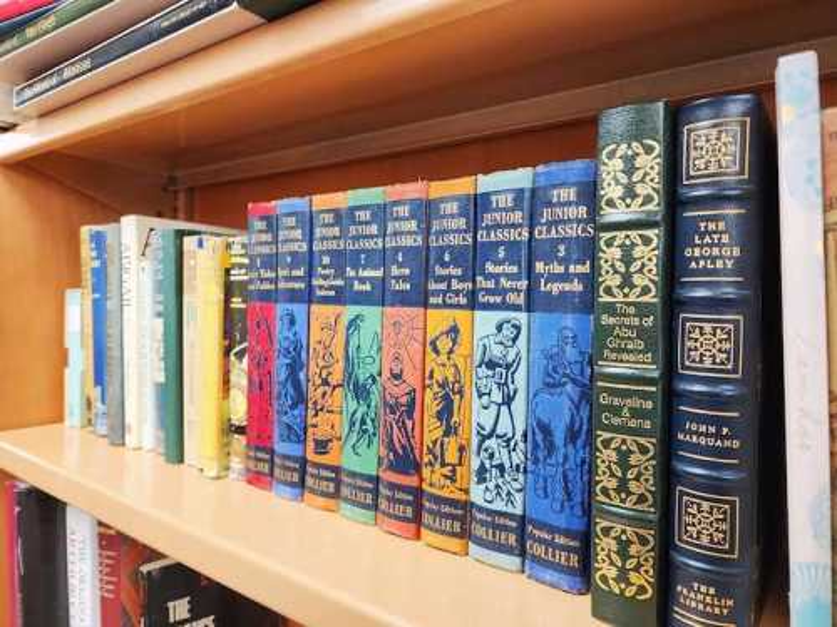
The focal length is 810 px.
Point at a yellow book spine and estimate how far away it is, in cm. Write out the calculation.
Pixel: (213, 356)
Endpoints: (210, 236), (215, 477)
Span in pixels = √((215 − 210)² + (477 − 236)²) = 241 px
Physical span ≈ 18.3 cm
Depth = focal length × physical span ÷ span in pixels = 810 × 18.3 ÷ 241 = 61.5 cm
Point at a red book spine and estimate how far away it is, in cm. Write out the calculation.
Pixel: (260, 340)
Endpoints: (260, 487), (263, 203)
Span in pixels = √((263 − 260)² + (487 − 203)²) = 284 px
Physical span ≈ 20.5 cm
Depth = focal length × physical span ÷ span in pixels = 810 × 20.5 ÷ 284 = 58.5 cm
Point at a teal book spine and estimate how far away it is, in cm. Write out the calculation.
Pixel: (499, 368)
Endpoints: (496, 565), (506, 171)
Span in pixels = √((506 − 496)² + (565 − 171)²) = 394 px
Physical span ≈ 22.5 cm
Depth = focal length × physical span ÷ span in pixels = 810 × 22.5 ÷ 394 = 46.3 cm
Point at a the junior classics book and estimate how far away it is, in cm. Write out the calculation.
Pixel: (559, 375)
Endpoints: (556, 586), (563, 164)
Span in pixels = √((563 − 556)² + (586 − 164)²) = 422 px
Physical span ≈ 22.8 cm
Depth = focal length × physical span ÷ span in pixels = 810 × 22.8 ÷ 422 = 43.8 cm
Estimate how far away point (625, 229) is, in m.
0.403
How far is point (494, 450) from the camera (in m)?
0.465
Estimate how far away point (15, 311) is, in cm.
76.9
